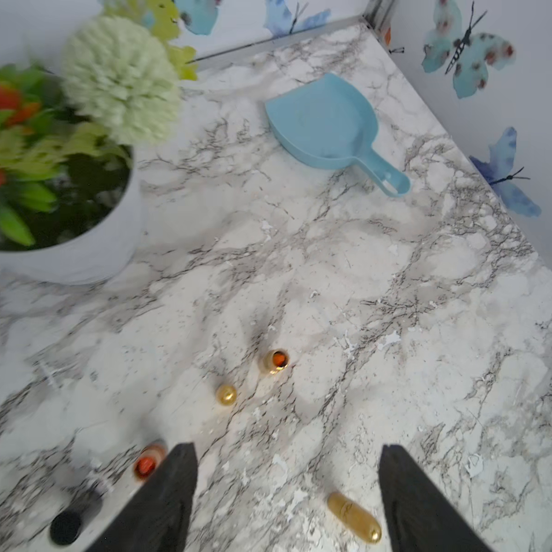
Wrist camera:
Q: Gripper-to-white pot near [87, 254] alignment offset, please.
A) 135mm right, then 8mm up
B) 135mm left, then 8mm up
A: B
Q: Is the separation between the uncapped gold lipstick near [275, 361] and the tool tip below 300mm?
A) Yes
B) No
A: A
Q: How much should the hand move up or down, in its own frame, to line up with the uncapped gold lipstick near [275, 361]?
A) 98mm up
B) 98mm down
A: B
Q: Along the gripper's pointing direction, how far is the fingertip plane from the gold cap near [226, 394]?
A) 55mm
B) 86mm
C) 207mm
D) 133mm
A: D
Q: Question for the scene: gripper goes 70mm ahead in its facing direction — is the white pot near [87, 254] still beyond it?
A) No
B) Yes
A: B
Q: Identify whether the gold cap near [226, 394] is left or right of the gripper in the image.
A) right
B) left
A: B
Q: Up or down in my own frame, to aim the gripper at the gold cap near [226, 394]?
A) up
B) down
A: B
